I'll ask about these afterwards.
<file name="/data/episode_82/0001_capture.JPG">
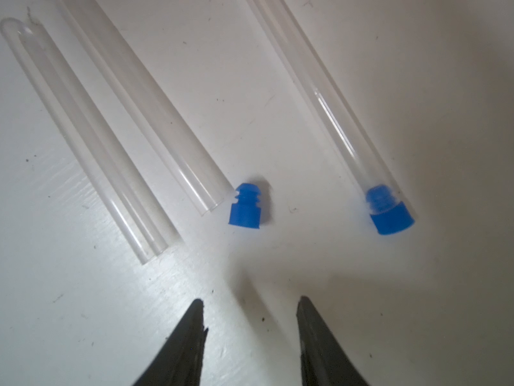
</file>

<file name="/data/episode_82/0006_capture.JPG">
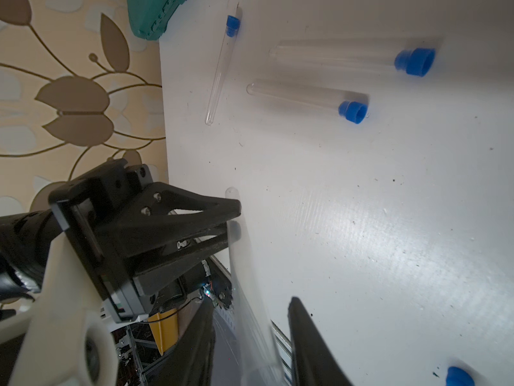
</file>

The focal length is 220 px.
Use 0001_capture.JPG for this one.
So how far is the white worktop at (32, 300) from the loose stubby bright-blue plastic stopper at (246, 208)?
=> 13 centimeters
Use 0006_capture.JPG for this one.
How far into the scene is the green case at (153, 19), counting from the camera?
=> 39 centimeters
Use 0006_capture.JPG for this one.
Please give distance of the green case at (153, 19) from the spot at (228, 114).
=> 25 centimeters
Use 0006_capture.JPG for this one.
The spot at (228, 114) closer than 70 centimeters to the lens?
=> yes
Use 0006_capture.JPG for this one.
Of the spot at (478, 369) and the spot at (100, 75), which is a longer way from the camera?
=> the spot at (100, 75)
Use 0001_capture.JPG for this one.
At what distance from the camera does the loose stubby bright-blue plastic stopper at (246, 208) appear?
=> 11 centimeters
